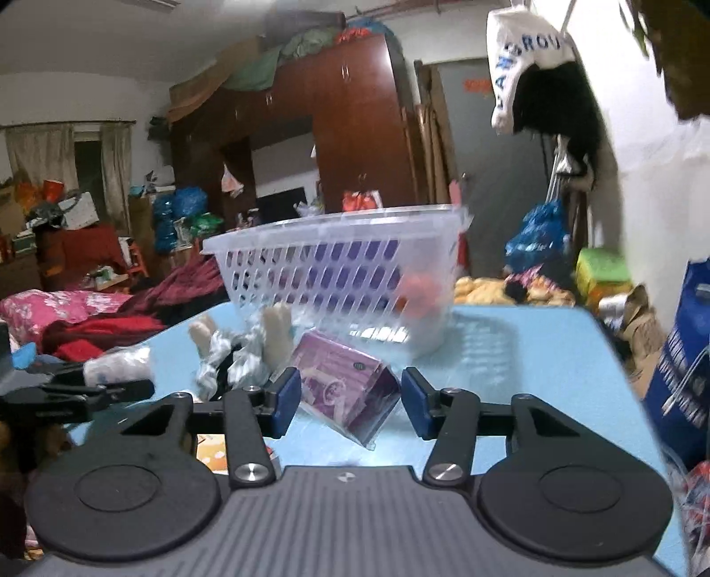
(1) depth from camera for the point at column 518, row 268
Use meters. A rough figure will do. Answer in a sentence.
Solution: The depth is 1.4 m.
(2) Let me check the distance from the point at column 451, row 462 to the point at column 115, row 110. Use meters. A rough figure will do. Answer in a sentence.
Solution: It comes to 4.6 m.
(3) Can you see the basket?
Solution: Yes
